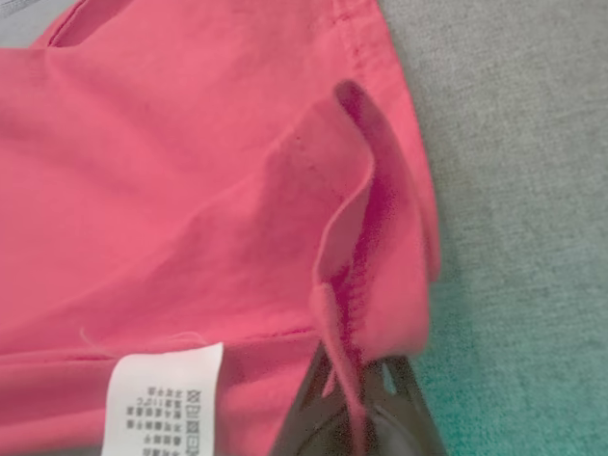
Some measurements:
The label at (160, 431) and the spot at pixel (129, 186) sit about 4.1 inches from each other.
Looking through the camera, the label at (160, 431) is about 4.1 inches away.
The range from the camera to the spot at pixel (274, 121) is 6.7 inches.
